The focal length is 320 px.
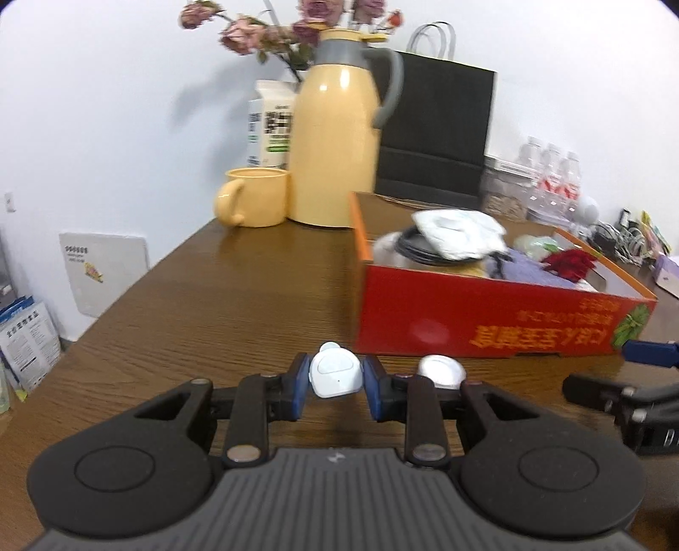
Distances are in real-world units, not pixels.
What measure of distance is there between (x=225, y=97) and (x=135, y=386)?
67.0 centimetres

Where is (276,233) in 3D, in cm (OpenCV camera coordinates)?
(-8.3, -6.8, 42.8)

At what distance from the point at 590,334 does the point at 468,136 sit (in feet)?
1.45

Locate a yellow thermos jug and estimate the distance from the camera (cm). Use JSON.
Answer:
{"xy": [335, 140], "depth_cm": 41.0}

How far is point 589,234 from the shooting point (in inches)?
25.19

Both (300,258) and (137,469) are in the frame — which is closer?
(137,469)

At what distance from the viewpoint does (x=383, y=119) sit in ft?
1.31

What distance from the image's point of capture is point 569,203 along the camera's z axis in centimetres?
60.3

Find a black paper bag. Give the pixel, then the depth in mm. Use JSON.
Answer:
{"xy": [437, 123], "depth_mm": 516}

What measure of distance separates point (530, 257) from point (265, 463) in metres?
0.35

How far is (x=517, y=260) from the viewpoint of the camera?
0.997 feet

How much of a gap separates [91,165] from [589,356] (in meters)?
1.14

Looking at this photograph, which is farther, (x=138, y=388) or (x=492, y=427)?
(x=138, y=388)

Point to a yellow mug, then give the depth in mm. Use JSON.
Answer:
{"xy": [255, 197], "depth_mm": 421}

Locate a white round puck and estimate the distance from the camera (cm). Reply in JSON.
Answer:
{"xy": [441, 371], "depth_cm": 19.7}

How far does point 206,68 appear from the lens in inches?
22.35

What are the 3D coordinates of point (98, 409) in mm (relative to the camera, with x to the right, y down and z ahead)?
(-146, 78, 141)

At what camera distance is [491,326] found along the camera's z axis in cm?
20.6

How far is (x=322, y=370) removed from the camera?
139 mm

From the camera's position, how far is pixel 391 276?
0.615 feet

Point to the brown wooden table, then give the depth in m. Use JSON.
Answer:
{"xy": [237, 296], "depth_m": 0.275}

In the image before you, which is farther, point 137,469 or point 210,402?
point 210,402
